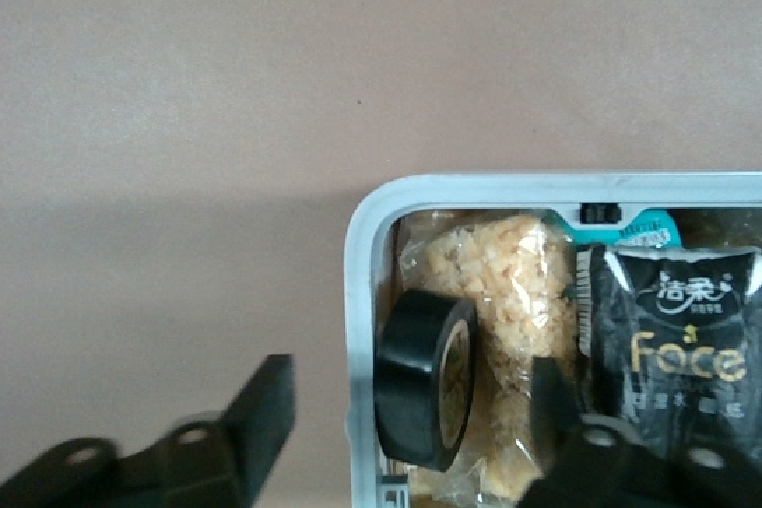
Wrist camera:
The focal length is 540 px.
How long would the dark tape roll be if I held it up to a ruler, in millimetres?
Around 51 millimetres.
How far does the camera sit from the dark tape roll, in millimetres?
Around 156 millimetres.
